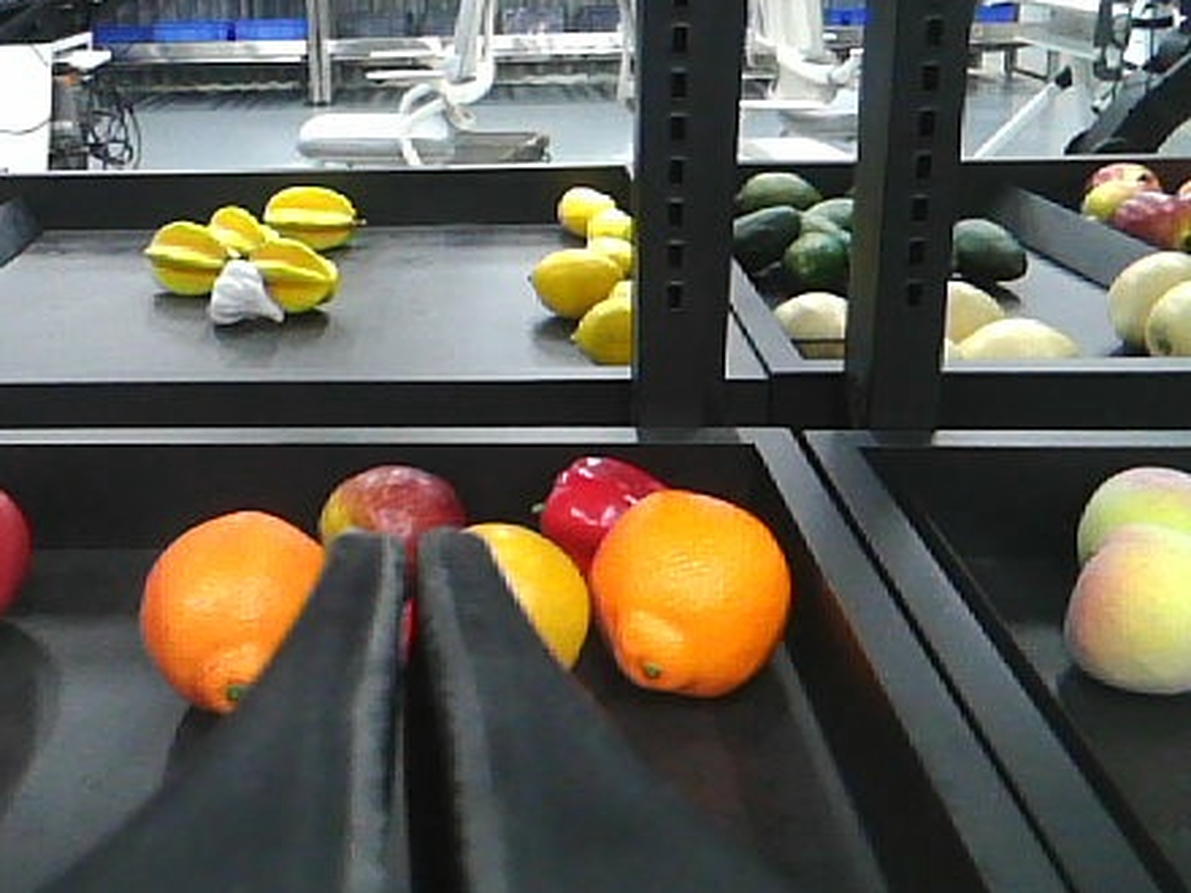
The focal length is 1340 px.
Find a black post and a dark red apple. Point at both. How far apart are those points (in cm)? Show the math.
Black post: at (902, 236), depth ≈ 75.4 cm
Dark red apple: at (1154, 217), depth ≈ 129.2 cm
Difference in the image plane ≈ 43.5 cm
Depth difference = 129.2 - 75.4 = 53.8 cm
Straight-line distance = √(difference in the image plane² + depth difference²) = √(43.5² + 53.8²) = 69.2 cm
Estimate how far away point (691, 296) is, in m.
0.775
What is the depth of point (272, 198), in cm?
155.6
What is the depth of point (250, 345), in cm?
116.6
